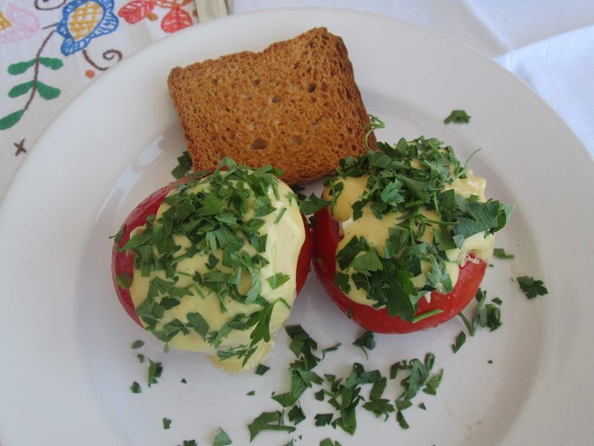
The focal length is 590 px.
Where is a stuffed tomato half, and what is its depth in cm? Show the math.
Position in the image: (215, 262)
Endpoints: (149, 330), (286, 185)
Size in the image = √((286 - 149)² + (330 - 185)²) = 199 px
True size ≈ 6.6 cm
Depth = focal length · true size / size in the image = 590 · 6.6 / 199 = 19.6 cm
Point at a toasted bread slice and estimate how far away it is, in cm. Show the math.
Position in the image: (274, 107)
Endpoints: (178, 109), (363, 106)
Size in the image = √((363 - 178)² + (109 - 106)²) = 185 px
True size ≈ 7.8 cm
Depth = focal length · true size / size in the image = 590 · 7.8 / 185 = 24.9 cm
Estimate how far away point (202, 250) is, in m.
0.189
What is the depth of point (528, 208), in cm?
24.0
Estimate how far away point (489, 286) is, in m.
0.238
